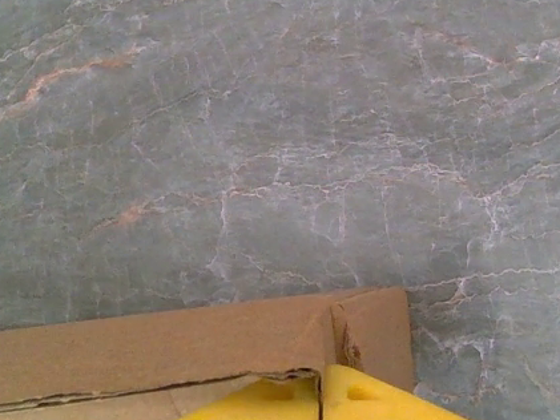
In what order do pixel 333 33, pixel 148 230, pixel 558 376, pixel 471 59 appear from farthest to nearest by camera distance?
pixel 148 230 > pixel 333 33 > pixel 471 59 > pixel 558 376

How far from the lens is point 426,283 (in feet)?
0.865

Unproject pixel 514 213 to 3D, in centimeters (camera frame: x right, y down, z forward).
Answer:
(11.8, 0.2, 25.3)

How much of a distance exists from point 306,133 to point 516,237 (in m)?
0.125

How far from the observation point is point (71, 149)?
340 mm

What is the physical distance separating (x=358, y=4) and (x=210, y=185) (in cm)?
13.4

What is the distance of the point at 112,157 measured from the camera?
330mm

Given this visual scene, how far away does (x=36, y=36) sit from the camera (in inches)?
14.11

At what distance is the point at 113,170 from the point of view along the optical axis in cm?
32.9

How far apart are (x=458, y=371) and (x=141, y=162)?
21.6cm

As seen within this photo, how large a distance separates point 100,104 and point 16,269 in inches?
4.62

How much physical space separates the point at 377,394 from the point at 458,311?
194 mm

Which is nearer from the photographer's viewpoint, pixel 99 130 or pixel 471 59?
pixel 471 59

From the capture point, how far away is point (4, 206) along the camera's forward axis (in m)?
0.352

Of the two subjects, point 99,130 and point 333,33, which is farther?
point 99,130

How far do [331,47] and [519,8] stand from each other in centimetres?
10.3

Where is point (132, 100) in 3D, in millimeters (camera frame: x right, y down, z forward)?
(-91, -68, 330)

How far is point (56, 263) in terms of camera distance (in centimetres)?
33.5

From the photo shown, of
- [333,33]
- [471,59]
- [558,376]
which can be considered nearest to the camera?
[558,376]

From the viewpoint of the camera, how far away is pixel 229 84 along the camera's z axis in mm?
310

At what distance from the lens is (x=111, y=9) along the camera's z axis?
0.342 metres

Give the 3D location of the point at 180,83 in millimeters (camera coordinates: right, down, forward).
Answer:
(-60, -77, 321)

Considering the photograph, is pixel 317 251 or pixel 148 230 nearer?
pixel 317 251
